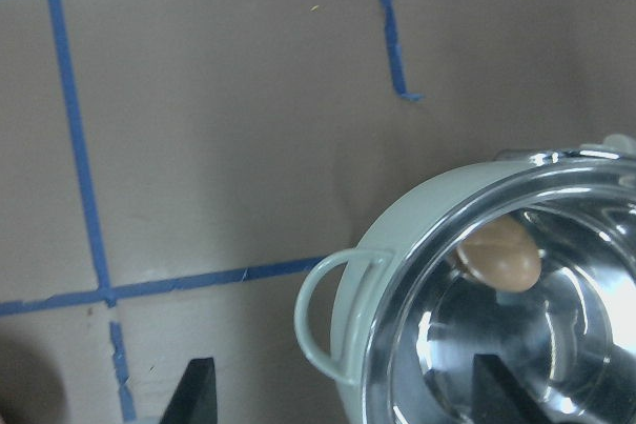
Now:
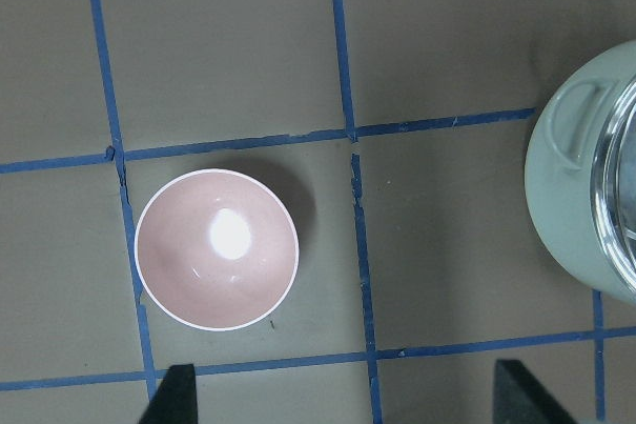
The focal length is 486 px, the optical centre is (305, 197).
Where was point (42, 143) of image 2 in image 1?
out of view
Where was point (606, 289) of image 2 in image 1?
hidden
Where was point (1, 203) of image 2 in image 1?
out of view
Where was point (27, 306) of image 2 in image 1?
out of view
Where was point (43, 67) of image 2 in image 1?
out of view
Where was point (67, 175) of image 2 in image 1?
out of view
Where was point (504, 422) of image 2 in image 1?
on the gripper
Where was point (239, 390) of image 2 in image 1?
out of view
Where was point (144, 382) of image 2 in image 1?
out of view
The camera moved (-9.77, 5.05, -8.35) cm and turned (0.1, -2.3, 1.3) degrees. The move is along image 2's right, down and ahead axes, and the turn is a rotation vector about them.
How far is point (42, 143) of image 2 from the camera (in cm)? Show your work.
Same point in image 1: out of view, so can't triangulate
Depth ≈ 50.0 cm
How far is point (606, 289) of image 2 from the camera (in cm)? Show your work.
Same point in image 1: hidden, so can't triangulate
Depth ≈ 41.9 cm
